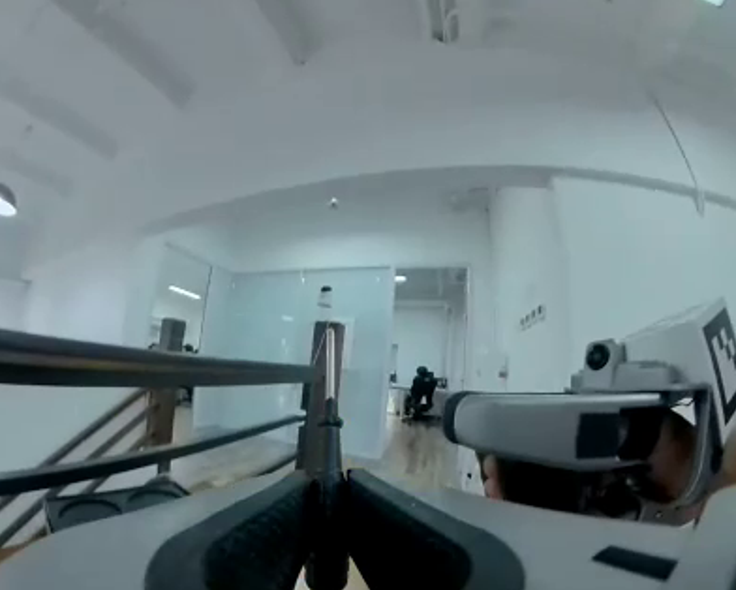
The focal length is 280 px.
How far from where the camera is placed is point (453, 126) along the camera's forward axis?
1902mm

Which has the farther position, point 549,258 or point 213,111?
point 213,111

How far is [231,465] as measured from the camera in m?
2.598

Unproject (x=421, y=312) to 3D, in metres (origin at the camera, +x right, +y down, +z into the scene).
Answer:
(1.005, 0.322, 5.323)

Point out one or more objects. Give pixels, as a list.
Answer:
- shaft (327,478)

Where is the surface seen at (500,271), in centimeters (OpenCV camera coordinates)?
(156.9, -30.1, 330.6)

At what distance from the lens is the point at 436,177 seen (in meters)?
1.919

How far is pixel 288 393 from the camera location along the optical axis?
141.03 inches

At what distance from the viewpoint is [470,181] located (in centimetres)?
191.4

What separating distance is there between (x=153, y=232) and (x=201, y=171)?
904 millimetres

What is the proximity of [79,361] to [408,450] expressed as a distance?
4.170 metres

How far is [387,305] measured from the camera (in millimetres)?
3927

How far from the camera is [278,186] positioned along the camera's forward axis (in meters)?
2.092

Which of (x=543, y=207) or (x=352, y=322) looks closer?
(x=543, y=207)

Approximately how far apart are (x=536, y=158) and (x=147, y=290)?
13.197 ft

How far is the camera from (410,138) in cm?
194.9

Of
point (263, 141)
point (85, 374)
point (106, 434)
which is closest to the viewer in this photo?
point (85, 374)

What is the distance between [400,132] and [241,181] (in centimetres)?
133.2
